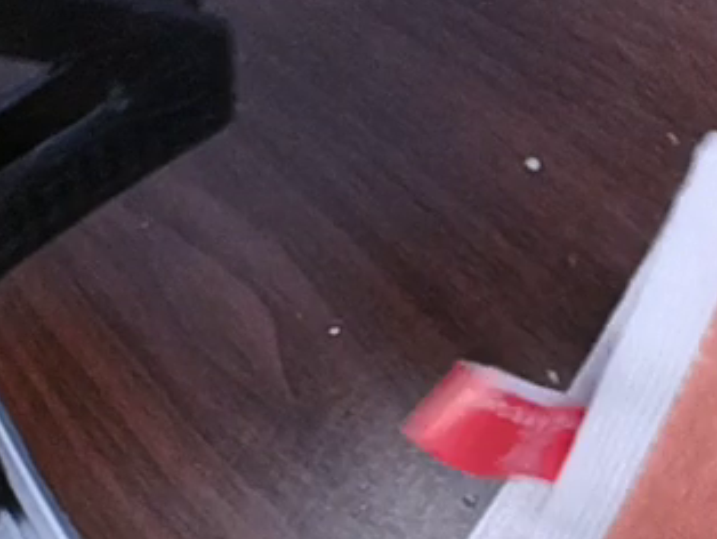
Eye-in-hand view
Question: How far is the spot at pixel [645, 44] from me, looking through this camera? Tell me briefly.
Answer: About 16.4 centimetres from the camera.

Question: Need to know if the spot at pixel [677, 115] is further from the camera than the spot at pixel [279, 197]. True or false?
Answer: false

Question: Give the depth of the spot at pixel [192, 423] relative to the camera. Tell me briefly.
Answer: About 20.5 centimetres.

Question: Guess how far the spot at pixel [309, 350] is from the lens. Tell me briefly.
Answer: About 19.0 centimetres.

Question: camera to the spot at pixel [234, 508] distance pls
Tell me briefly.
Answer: About 19.3 centimetres.

